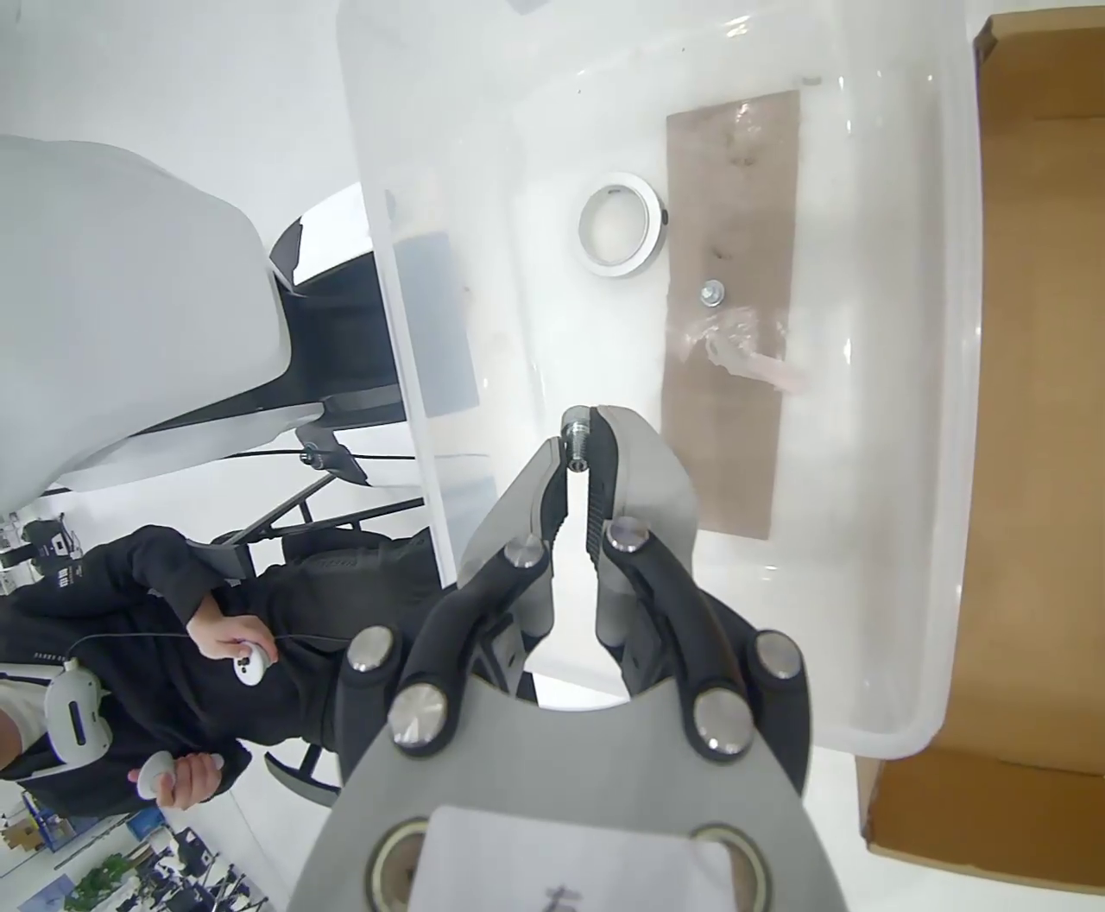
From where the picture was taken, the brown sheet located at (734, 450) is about 8.9in away.
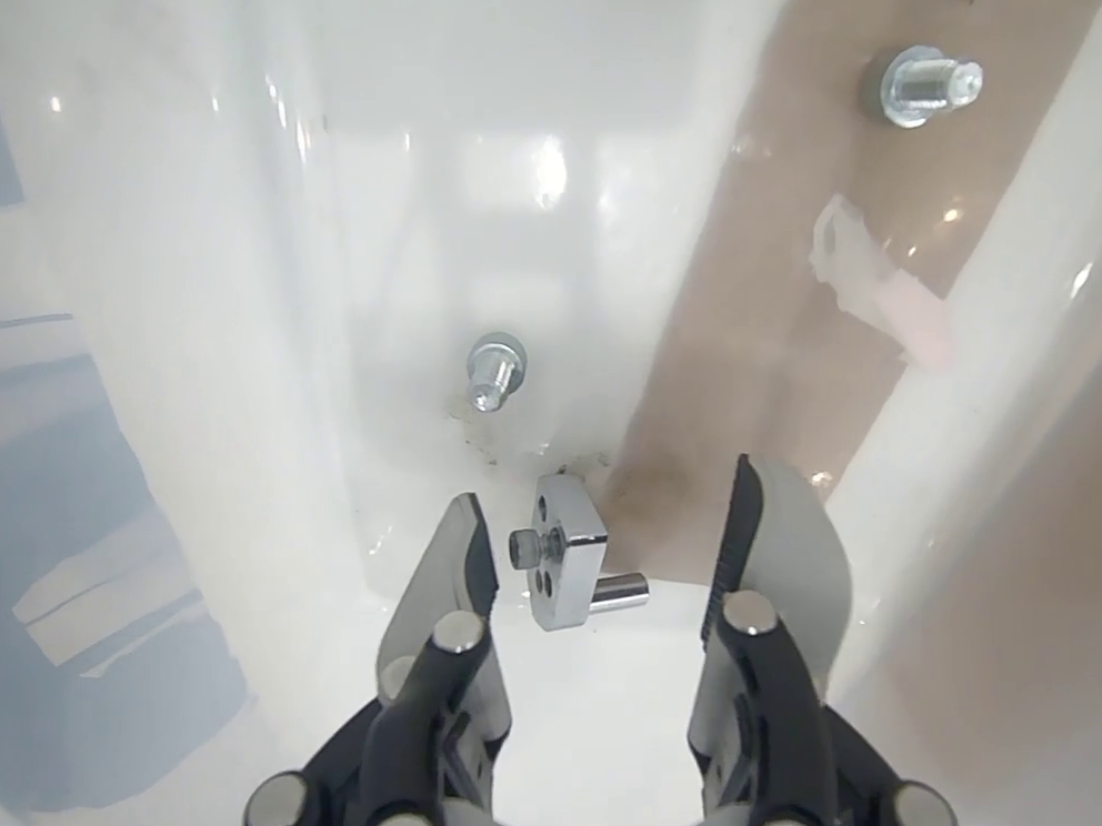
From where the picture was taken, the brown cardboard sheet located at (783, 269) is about 4.6in away.
